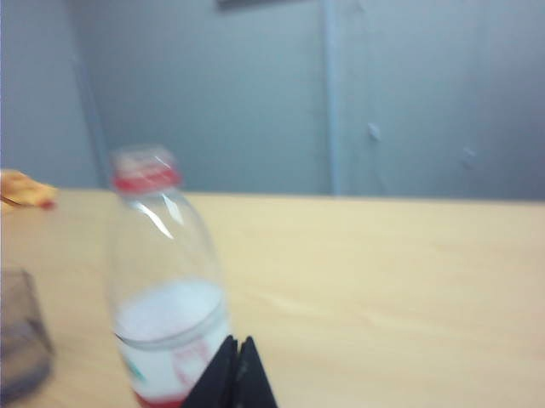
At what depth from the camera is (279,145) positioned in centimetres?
203.9

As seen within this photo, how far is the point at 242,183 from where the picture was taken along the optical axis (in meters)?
2.199

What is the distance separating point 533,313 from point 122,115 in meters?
2.370

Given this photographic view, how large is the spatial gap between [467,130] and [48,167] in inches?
83.32

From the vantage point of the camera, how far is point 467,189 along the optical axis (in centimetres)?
173.3

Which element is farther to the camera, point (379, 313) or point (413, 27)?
point (413, 27)

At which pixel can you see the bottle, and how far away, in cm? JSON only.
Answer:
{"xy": [164, 272], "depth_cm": 21.8}

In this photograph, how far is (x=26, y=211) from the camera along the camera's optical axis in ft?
3.010

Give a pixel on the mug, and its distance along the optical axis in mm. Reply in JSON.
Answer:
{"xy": [18, 340], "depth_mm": 333}

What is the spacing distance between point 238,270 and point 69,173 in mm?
2091

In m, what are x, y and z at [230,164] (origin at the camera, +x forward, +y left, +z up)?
(2.178, 0.265, 0.216)

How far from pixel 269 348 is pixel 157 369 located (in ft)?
0.562

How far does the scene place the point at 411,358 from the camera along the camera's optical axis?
34.2 centimetres

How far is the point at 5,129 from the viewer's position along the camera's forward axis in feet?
6.240

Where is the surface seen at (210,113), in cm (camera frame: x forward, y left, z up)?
(210.5, 36.2, 48.6)

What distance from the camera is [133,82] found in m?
2.216

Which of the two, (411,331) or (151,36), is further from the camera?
(151,36)

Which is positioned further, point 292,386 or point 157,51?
point 157,51

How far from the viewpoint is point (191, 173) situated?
2.293m
